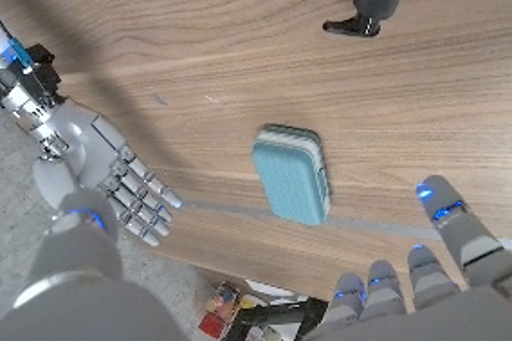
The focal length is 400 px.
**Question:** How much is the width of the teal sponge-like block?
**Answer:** My estimate is 75 mm.

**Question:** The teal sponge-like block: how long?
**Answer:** It's 119 mm long.

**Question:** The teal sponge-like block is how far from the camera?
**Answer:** 438 mm from the camera.

